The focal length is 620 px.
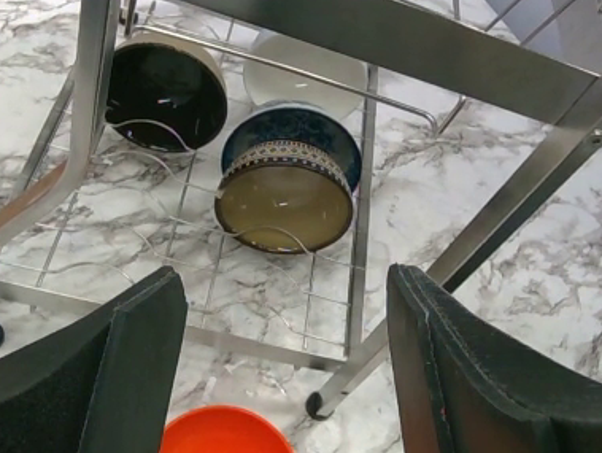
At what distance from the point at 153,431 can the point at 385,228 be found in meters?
0.54

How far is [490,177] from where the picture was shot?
73.2cm

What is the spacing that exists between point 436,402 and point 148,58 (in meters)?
0.46

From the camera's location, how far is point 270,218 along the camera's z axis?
1.696 ft

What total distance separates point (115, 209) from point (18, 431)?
0.51 m

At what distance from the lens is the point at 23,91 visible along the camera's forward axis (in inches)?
23.29

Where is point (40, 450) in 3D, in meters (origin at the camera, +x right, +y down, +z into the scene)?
(-0.029, 0.025, 0.071)

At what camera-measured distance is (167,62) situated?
50.1cm

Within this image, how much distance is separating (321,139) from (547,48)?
0.58 meters

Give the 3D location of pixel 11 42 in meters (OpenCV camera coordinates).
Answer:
(-0.288, -0.184, 0.617)

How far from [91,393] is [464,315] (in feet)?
0.20

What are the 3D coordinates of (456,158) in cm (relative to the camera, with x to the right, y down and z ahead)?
(18.4, -8.1, 73.0)

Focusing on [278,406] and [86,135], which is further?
[278,406]

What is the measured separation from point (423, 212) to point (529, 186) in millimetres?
421

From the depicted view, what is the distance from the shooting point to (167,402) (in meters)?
0.13

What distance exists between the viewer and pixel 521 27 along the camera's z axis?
3.040 ft

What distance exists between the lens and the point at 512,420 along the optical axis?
5.9 cm

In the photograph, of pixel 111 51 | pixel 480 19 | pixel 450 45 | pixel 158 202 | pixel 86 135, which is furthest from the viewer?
pixel 480 19

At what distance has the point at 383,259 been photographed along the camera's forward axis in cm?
62.1

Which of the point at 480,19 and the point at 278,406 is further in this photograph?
the point at 480,19

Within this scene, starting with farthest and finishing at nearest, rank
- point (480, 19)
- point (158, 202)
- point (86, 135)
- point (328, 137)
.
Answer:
point (480, 19) → point (158, 202) → point (328, 137) → point (86, 135)

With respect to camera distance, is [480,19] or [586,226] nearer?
[586,226]

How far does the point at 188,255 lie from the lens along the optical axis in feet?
1.82
